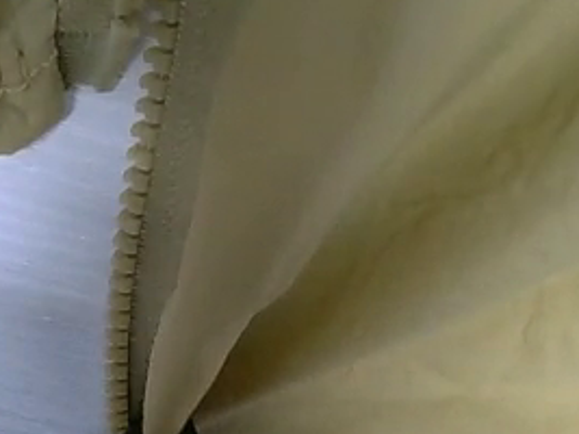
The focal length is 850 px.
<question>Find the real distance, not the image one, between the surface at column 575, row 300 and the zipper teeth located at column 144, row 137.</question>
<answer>I get 6.6 centimeters.</answer>
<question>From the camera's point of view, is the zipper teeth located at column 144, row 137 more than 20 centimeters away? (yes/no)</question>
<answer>no</answer>
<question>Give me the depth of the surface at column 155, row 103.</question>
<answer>About 10.5 centimeters from the camera.</answer>
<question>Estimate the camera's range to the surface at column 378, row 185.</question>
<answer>It's about 11.6 centimeters away.</answer>
